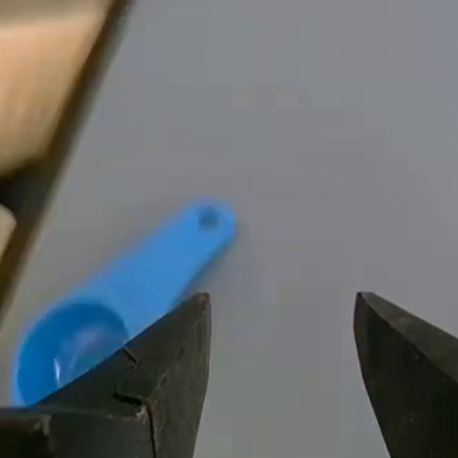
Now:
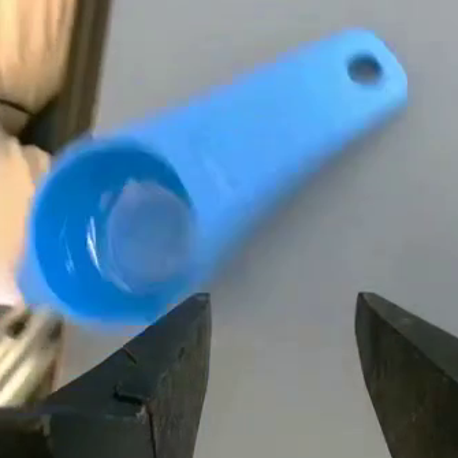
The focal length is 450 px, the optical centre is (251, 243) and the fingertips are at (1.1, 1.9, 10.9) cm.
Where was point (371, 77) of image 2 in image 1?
[212, 223]
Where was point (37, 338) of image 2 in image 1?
out of view
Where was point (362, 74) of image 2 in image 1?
[207, 223]
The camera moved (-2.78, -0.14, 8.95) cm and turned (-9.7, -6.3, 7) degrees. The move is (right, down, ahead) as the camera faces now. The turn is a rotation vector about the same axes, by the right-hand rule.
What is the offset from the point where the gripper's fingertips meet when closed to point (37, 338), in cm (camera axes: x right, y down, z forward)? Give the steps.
In image 1: out of view, so can't triangulate
Depth by eye ≈ 16.1 cm
Right of the camera = (x − centre x) × depth ÷ focal length = (37 − 251) × 16.1 ÷ 450 = -7.7 cm
Down from the camera = (y − centre y) × depth ÷ focal length = (338 − 243) × 16.1 ÷ 450 = 3.4 cm
From the fingertips = (right, down, depth) − fingertips = (-7.7, 3.4, 16.1) − (1.1, 1.9, 10.9) = (-8.8, 1.5, 5.2) cm
Between the fingers? no
